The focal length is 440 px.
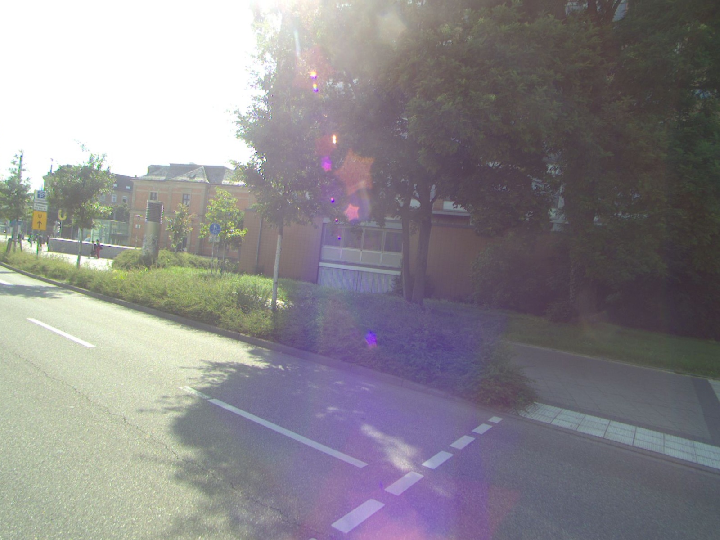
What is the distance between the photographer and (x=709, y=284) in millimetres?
17879

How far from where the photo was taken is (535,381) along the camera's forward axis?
25.5ft

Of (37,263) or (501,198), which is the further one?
(37,263)

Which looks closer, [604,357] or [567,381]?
[567,381]

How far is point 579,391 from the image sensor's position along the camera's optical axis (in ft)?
25.4

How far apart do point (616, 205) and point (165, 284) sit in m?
12.3

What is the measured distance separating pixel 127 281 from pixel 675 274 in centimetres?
2066

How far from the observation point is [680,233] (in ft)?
37.4

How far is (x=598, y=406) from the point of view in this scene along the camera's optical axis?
22.7ft

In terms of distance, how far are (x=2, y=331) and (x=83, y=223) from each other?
11.9m

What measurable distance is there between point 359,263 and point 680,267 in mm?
17304

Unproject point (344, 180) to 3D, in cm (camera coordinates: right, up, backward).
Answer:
(-34, 185, -958)

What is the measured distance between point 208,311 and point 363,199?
26.8ft

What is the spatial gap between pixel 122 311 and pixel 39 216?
552 inches

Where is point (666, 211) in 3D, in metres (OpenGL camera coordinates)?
(7.58, 1.39, -11.34)

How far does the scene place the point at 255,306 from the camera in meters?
10.7

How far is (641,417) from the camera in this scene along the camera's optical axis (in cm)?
656

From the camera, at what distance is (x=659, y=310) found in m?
20.8

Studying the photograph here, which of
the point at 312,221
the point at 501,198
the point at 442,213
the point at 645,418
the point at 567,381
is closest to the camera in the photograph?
the point at 645,418

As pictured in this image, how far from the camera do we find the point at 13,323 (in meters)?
7.77

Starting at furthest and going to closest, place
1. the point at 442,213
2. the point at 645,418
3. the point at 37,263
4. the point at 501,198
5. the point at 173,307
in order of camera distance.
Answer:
the point at 442,213 > the point at 37,263 > the point at 501,198 > the point at 173,307 > the point at 645,418

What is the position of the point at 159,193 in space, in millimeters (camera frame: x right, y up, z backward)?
(-28893, 10618, -63021)

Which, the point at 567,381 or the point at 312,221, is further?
the point at 312,221
